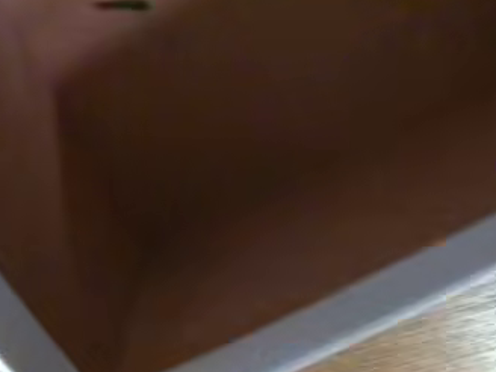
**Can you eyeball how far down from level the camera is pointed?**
approx. 77°

